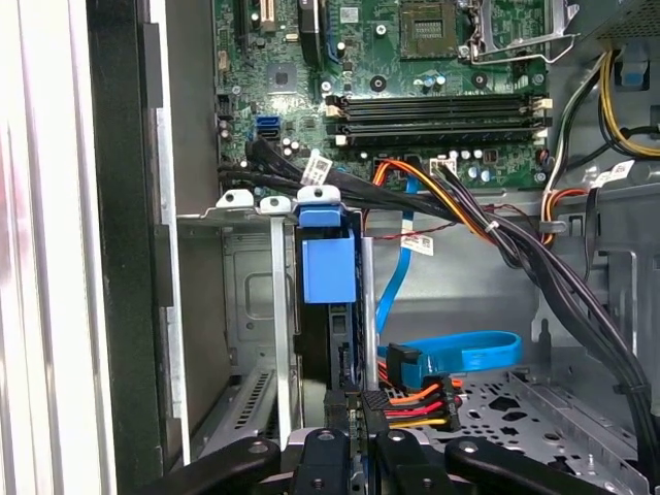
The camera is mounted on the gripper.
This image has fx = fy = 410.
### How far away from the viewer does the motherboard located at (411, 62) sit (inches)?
11.9in

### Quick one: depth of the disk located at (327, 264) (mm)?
168mm

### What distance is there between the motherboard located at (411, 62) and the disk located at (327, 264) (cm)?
20.8cm

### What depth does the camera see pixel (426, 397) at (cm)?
18.0cm

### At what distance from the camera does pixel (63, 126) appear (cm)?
32.6cm

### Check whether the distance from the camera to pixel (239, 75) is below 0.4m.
Yes

